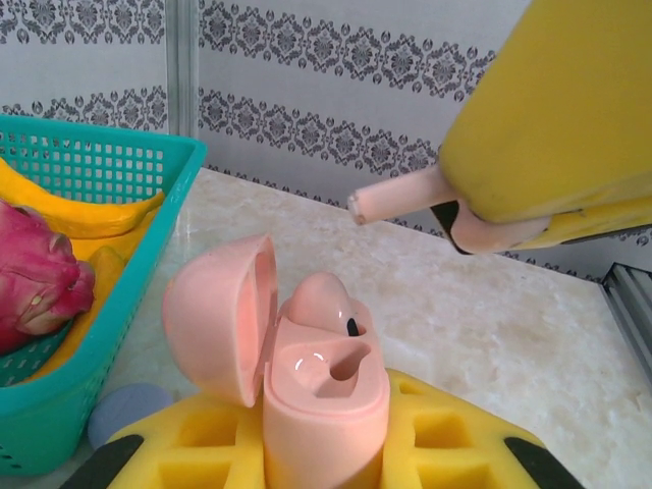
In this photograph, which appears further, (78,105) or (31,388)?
(78,105)

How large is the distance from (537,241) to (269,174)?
658 mm

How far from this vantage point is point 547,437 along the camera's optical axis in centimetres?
29.7

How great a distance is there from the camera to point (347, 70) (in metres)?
0.591

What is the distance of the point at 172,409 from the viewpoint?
0.232 feet

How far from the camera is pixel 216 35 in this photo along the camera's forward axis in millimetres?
636

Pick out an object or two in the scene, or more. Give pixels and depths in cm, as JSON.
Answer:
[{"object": "dragon fruit", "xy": [36, 285], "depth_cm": 25.0}]

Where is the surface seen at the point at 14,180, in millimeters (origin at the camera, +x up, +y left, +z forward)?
(60, 272, 354)

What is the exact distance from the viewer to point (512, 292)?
1.529 feet

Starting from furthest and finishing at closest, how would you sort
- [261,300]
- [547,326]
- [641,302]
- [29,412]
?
[641,302], [547,326], [29,412], [261,300]

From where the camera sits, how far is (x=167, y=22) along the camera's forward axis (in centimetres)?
62.5

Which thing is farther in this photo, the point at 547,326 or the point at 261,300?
the point at 547,326

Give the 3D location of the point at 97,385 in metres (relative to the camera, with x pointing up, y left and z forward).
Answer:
(-0.085, 0.137, 0.244)

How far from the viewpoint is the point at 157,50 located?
2.054 feet

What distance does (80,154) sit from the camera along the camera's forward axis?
0.423 m

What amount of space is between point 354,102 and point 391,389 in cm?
58.7

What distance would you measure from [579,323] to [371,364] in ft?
1.502

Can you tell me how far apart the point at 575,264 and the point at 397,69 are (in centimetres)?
38.8
